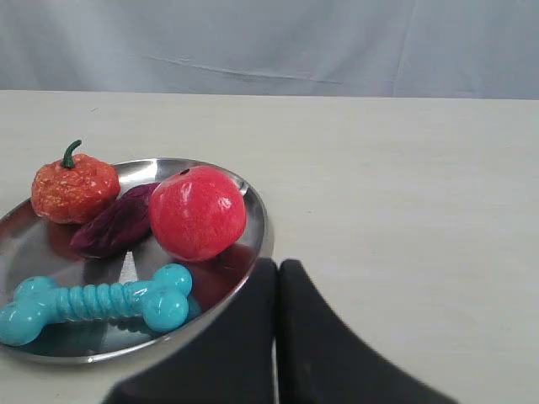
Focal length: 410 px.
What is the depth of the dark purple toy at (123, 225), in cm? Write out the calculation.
True span: about 4.2 cm
Edges: (109, 207), (137, 243)
Span in the image = sqrt((137 - 109)^2 + (243 - 207)^2) = 46 px
Depth = focal length * true span / span in the image = 410 * 4.2 / 46 = 37.4 cm
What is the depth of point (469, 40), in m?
0.848
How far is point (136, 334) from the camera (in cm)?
30.9
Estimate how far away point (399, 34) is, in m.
0.880
